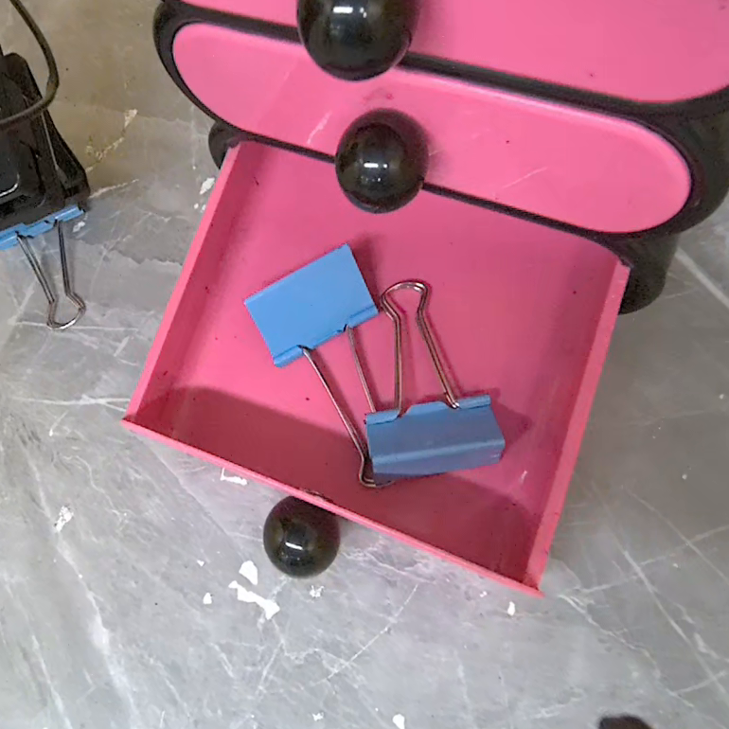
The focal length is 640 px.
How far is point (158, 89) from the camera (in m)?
0.37
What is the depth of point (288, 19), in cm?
18.7
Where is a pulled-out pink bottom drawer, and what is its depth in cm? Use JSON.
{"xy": [524, 281], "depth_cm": 27.4}
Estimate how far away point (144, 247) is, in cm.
34.0
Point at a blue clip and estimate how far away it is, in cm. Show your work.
Position in the image: (316, 301)
Edges: (261, 334), (363, 279)
Apparent size = √((363 - 261)² + (334 - 279)²) = 116 px
Actual size ≈ 4.9 cm
Depth = focal length × actual size / apparent size = 640 × 4.9 / 116 = 27.0 cm
